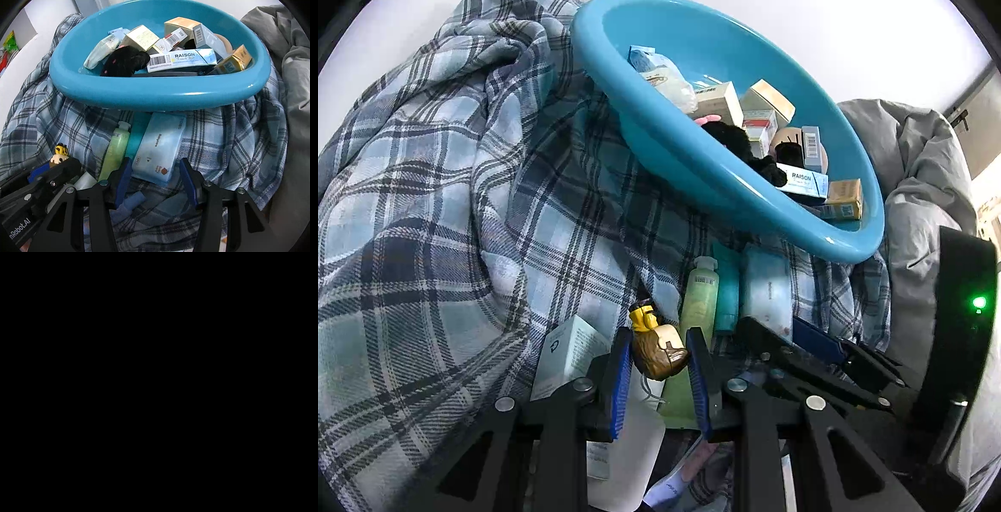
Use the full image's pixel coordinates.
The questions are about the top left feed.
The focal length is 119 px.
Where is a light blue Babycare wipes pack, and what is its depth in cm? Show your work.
Location: (160, 147)
Edge pixels: (141, 140), (178, 151)
Span in the image = sqrt((178 - 141)**2 + (151 - 140)**2) = 39 px
True span ~ 4.0 cm
Distance from the camera = focal length * true span / span in the image = 119 * 4.0 / 39 = 12.2 cm
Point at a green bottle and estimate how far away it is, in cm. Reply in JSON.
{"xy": [116, 149], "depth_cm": 13.1}
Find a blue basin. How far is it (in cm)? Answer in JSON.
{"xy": [155, 95], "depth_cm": 6.3}
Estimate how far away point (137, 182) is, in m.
0.122
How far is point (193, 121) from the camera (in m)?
0.142
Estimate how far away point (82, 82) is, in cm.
6.7
